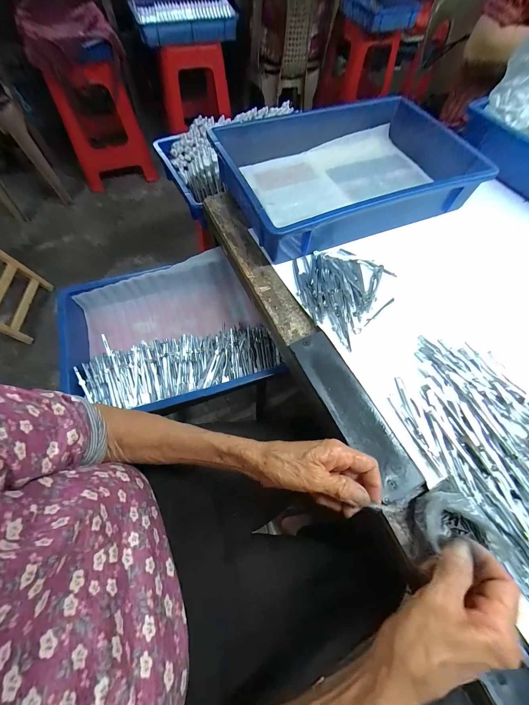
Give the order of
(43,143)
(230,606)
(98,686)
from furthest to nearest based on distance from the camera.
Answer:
(43,143)
(230,606)
(98,686)

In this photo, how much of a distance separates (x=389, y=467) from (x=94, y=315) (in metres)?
0.611

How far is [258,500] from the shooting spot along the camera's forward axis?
400 millimetres

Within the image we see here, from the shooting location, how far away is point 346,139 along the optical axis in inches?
24.34

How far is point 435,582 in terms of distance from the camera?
0.638ft

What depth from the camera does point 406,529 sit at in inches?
10.98

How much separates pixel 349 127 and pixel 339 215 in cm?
40.0

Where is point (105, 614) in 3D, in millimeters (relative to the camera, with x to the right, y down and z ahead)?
(-116, 192, 191)

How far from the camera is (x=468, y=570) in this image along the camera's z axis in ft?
0.669

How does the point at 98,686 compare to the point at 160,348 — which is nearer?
the point at 98,686

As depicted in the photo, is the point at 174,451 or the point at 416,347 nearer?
the point at 174,451

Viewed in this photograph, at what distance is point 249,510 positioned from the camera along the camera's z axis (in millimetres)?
398

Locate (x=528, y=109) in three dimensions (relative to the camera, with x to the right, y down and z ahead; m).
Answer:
(0.514, -0.473, 0.544)

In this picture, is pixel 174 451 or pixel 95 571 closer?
pixel 95 571

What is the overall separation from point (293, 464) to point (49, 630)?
19.8cm

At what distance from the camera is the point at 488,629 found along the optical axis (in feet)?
0.571

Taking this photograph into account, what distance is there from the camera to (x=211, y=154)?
0.658 m

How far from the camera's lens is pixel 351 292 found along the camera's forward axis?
410 millimetres

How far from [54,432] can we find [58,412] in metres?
0.020

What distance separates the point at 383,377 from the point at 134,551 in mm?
335

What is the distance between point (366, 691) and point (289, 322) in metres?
0.356

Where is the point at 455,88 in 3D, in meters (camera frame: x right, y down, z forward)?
(0.641, -0.882, 0.938)

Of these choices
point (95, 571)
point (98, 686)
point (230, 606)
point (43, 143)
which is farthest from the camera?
point (43, 143)
